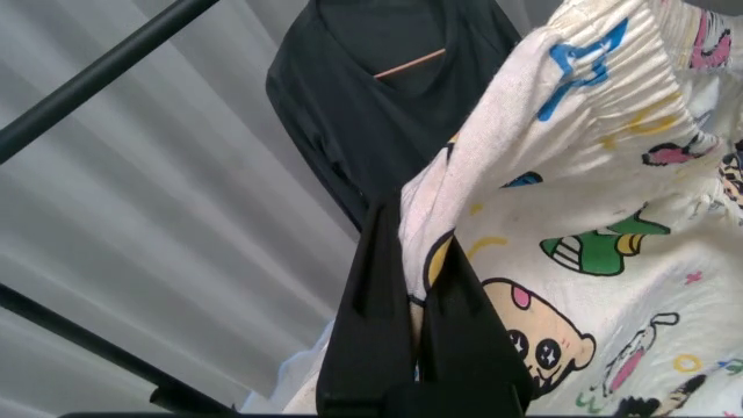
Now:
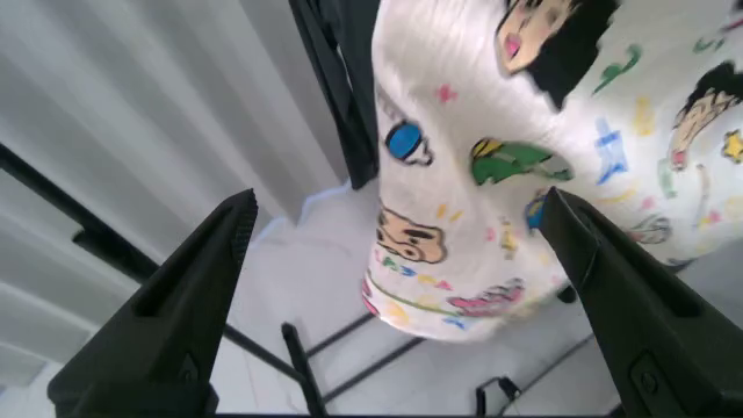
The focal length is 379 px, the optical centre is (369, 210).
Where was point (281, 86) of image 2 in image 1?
[313, 204]
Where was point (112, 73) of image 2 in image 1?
[171, 229]
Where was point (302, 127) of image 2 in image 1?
[339, 233]
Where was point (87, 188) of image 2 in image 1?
[162, 330]
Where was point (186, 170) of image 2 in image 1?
[243, 295]
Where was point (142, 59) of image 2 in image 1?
[194, 212]
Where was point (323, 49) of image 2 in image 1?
[335, 181]
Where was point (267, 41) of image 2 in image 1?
[294, 170]
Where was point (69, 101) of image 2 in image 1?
[141, 260]
